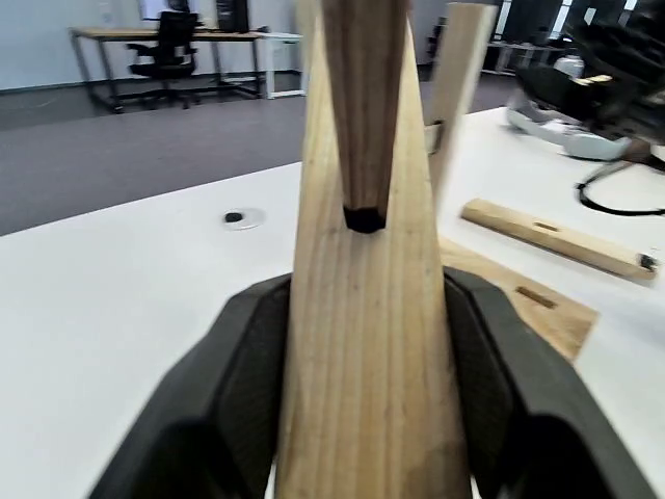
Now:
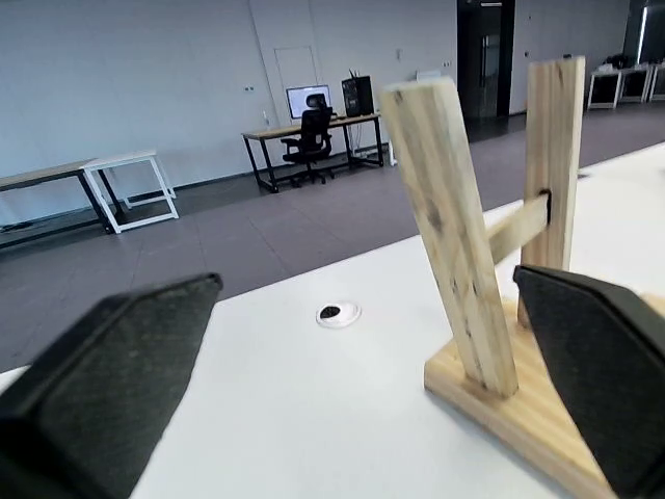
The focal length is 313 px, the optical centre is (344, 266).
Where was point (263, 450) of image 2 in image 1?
[193, 316]
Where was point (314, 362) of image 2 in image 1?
[227, 255]
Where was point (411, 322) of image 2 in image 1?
hidden
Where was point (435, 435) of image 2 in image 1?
hidden
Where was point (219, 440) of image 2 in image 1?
[145, 315]
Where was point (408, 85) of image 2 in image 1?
out of view
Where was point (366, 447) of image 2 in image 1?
hidden
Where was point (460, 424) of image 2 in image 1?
hidden
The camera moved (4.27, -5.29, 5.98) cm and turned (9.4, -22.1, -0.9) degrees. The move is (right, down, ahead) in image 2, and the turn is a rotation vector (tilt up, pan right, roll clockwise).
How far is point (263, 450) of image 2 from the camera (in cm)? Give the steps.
Match in image 1: (193, 316)
Lens distortion: small
With the camera's turn undone = (193, 316) rotated by (-9.4, 22.1, 0.9) degrees = (320, 362)
Parallax in y = 362 - 450 = -88 px
Pixels from centre = 362 - 266 = 96 px
Depth = (focal length · move down - pixels from centre · move ahead) / parallax = (313 · (-5.29) - 96 · 5.98) / (-88) = (-1655.77 - 574.08) / (-88) = -2229.85 / (-88) = 25.3 cm
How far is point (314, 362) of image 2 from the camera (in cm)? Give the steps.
Match in image 1: (227, 255)
Lens distortion: small
With the camera's turn undone = (227, 255) rotated by (-9.4, 22.1, 0.9) degrees = (352, 305)
Parallax in y = 305 - 362 = -57 px
Pixels from centre = 305 - 266 = 39 px
Depth = (focal length · move down - pixels from centre · move ahead) / parallax = (313 · (-5.29) - 39 · 5.98) / (-57) = (-1655.77 - 233.22) / (-57) = -1888.99 / (-57) = 33.1 cm
